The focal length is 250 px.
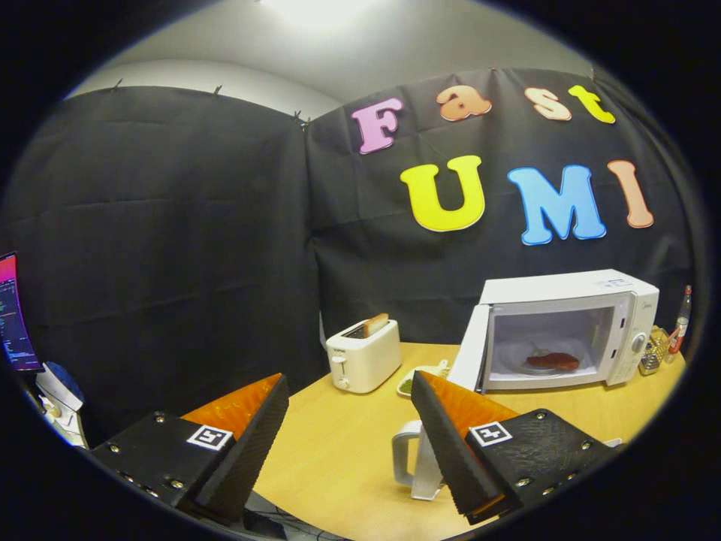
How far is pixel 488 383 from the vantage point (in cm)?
41.5

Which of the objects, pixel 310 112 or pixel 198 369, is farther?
pixel 310 112

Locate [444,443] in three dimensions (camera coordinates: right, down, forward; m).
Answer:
(0.036, 0.082, 0.073)

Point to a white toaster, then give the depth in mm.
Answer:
[363,355], 515 mm

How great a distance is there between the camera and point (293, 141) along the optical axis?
1009mm

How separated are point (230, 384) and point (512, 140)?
1.43 m

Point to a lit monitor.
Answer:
(12, 312)

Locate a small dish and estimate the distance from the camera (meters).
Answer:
[405, 386], 0.528 meters

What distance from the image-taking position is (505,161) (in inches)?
26.94

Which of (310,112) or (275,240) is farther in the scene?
(310,112)

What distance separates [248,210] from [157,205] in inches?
13.82

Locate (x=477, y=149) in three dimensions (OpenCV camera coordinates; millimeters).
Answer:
(437, -520, 735)

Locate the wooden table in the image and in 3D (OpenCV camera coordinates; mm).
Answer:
(344,450), at (-25, 369, 326)

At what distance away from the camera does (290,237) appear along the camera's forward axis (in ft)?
3.15

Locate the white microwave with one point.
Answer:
(569, 327)

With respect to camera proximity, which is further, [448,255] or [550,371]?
[448,255]

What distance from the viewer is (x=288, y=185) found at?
0.97 meters

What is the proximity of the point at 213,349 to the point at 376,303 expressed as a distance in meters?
0.64

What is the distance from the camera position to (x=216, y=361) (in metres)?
0.67

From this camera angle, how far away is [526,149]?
62.9cm

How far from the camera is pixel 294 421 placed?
0.44 meters

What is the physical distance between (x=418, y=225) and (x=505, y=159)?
0.45 meters
